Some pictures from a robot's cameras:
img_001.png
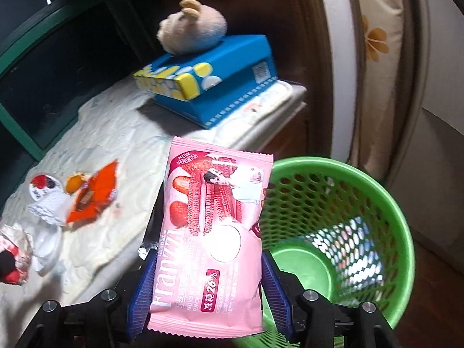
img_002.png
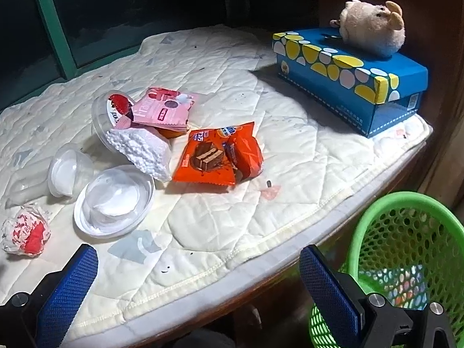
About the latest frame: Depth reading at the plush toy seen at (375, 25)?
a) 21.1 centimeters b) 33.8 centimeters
a
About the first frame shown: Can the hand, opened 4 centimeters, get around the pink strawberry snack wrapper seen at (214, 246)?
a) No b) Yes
a
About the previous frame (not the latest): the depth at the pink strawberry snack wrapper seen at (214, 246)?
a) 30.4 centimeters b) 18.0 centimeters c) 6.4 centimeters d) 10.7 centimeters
d
